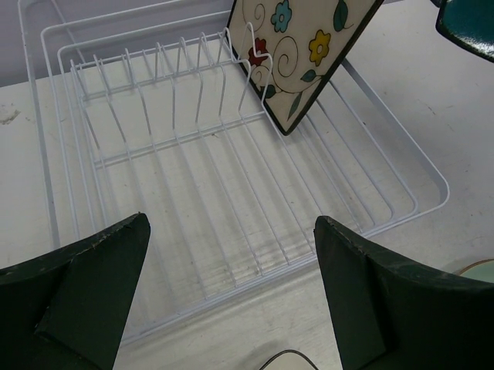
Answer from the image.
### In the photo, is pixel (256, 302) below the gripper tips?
yes

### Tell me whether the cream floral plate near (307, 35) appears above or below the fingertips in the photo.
above

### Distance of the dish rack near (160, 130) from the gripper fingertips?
0.274 metres

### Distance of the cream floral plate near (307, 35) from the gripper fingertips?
0.265 metres

